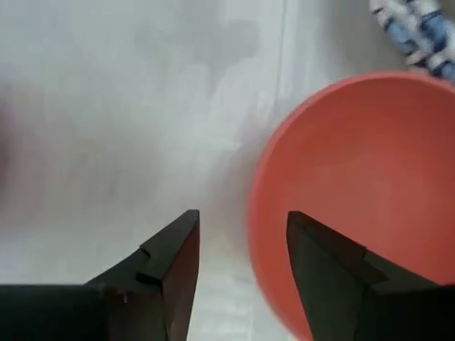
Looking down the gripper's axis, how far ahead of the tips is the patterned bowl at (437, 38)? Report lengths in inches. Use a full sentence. The gripper's remaining advance to be level with the patterned bowl at (437, 38) is 4.8 in.
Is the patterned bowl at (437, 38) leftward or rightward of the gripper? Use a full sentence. Measured against the claw, the patterned bowl at (437, 38) lies right.
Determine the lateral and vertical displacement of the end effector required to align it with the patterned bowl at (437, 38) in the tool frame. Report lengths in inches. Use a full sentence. Aligning the claw with the patterned bowl at (437, 38) in the gripper's own frame takes 5.4 in right and 2.7 in up.
